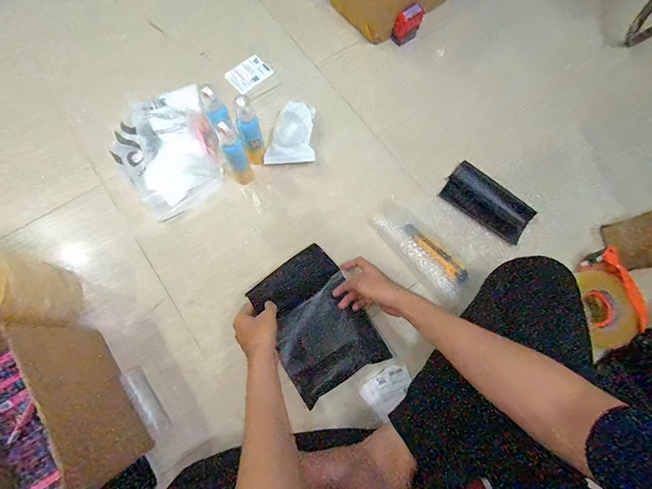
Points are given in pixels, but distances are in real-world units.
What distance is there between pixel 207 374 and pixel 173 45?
87.5 centimetres

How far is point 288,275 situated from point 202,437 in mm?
324

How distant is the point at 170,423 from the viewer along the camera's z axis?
620mm

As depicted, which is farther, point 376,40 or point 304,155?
point 376,40

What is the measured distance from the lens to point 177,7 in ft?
3.187

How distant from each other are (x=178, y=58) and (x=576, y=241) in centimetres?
111.1

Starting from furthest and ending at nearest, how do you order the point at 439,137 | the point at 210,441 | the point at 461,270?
1. the point at 439,137
2. the point at 461,270
3. the point at 210,441

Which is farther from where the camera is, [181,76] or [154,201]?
[181,76]

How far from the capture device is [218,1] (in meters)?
0.975

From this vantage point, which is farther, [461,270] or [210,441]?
[461,270]

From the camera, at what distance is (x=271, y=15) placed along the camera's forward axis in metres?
0.953

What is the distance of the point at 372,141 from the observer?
2.739 feet

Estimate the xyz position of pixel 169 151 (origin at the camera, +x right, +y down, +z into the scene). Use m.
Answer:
(-0.347, -0.205, 0.762)

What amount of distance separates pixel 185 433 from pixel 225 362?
13.3 centimetres

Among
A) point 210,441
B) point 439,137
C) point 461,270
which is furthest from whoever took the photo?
point 439,137

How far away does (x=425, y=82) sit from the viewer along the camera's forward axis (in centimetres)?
90.4

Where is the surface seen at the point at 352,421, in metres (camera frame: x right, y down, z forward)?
(0.049, 0.328, 0.639)

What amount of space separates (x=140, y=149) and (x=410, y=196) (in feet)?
2.018

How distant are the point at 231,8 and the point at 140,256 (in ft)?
2.413

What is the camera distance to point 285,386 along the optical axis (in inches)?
25.07

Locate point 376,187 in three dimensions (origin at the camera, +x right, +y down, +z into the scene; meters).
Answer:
(0.117, -0.132, 0.801)

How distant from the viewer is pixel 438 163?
86.3cm

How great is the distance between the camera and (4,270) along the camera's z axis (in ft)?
1.831
